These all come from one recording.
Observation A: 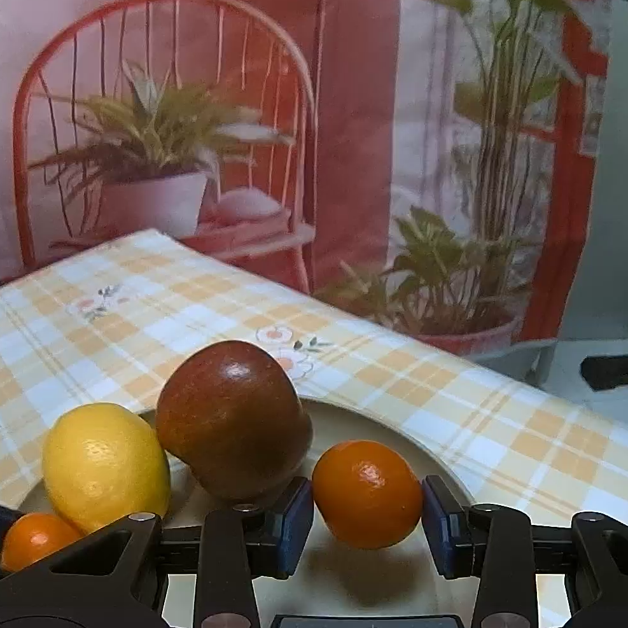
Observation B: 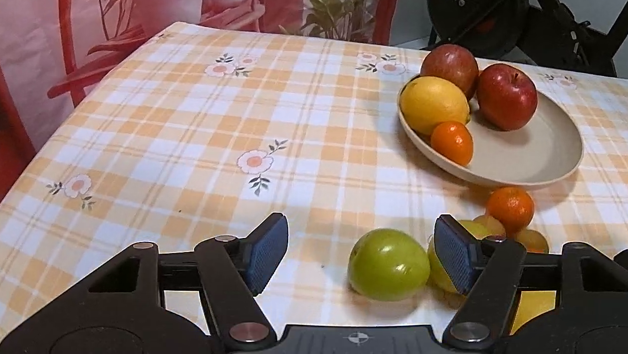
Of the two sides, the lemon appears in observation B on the right.
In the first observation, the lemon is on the left.
